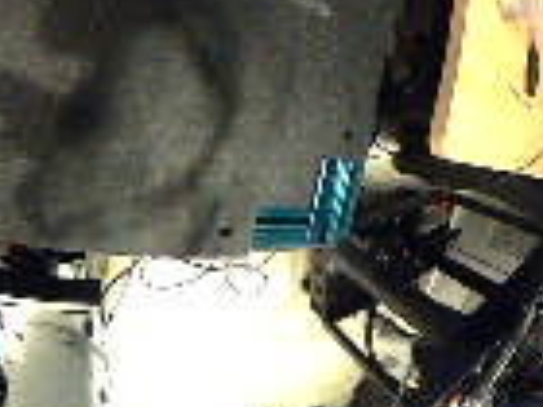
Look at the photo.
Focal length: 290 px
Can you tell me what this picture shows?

It is a blurry view of a dark grey surface with a bright blue piece at its corner, with thin wires over a bright white area below and dark, cluttered equipment to the right.

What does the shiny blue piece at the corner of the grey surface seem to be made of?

Possibly metal or shiny plastic

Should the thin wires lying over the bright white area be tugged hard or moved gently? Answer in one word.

Gently

How far off is the point near 502,44 from whoever took this picture, in cm? Leave out the unit.

32.4

